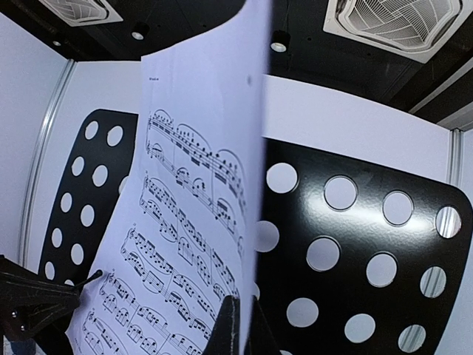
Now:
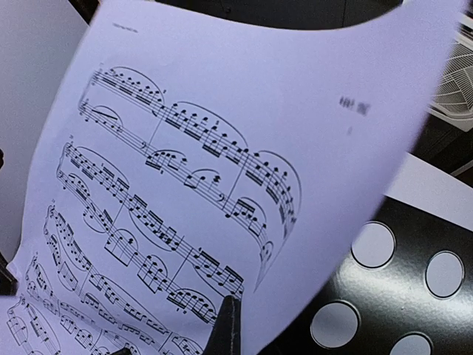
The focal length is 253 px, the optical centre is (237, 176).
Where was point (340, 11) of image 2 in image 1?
out of view
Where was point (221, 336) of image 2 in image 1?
on the gripper
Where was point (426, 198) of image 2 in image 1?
[361, 130]
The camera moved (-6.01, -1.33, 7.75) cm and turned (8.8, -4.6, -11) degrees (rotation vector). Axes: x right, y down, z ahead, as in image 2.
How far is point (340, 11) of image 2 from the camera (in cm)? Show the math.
In image 1: out of view, so can't triangulate
Depth ≈ 196.3 cm
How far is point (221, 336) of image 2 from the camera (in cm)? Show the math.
In image 1: it moves with the camera, so can't triangulate
Depth ≈ 6.5 cm
